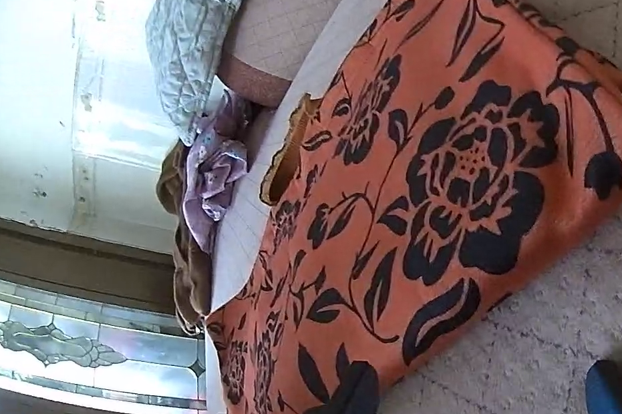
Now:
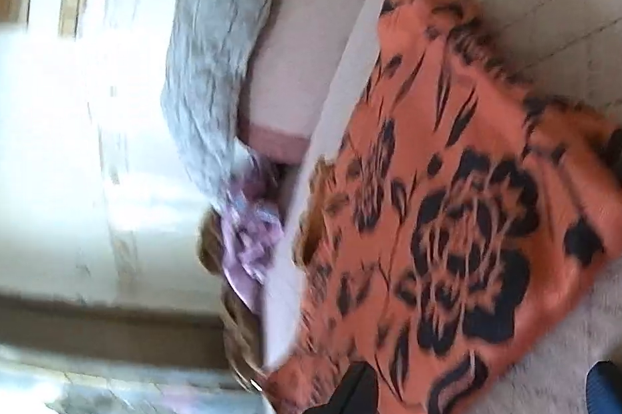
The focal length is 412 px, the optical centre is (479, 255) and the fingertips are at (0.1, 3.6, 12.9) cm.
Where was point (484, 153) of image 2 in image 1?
[505, 86]
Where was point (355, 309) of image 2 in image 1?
[330, 239]
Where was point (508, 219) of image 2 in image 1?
[525, 148]
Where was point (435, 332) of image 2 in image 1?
[426, 257]
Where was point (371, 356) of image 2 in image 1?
[344, 285]
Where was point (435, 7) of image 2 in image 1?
out of view
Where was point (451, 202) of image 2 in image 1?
[460, 131]
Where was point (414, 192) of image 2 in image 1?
[417, 122]
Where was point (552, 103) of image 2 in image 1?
[583, 49]
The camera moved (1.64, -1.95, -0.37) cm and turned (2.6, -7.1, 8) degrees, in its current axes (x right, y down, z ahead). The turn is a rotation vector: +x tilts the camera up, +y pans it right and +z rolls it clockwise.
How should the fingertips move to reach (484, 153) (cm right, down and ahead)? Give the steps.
Same point in image 1: (505, 86)
Lens distortion: too large to triangulate
Depth by eye ≈ 14.2 cm
Right of the camera = (x − centre x) × depth ÷ focal length = (484 − 479) × 14.2 ÷ 412 = 0.2 cm
Down from the camera = (y − centre y) × depth ÷ focal length = (153 − 255) × 14.2 ÷ 412 = -3.5 cm
Offset = (right, down, depth) − fingertips = (0.2, -3.5, 14.2) − (0.1, 3.6, 12.9) = (0.1, -7.1, 1.3) cm
Would closing now pinch that exact spot? no
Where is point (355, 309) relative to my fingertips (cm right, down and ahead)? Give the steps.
Same point in image 1: (330, 239)
Lens distortion: small
Without the rotation = (330, 239) rotated by (-2.6, 7.1, -8) degrees = (386, 275)
Parallax in y = 275 − 309 = -34 px
Pixels from centre = 275 − 255 = 20 px
Depth = (focal length × move down − pixels from centre × move ahead) ÷ parallax = (412 × (-1.95) − 20 × (-0.37)) ÷ (-34) = (-803.4 − (-7.4)) ÷ (-34) = -796 ÷ (-34) = 23.4 cm
Right of the camera ≈ -7.3 cm
Down from the camera ≈ 3.2 cm
Offset = (right, down, depth) − fingertips = (-7.3, 3.2, 23.4) − (0.1, 3.6, 12.9) = (-7.4, -0.4, 10.5) cm
Would closing now pinch that exact spot? no
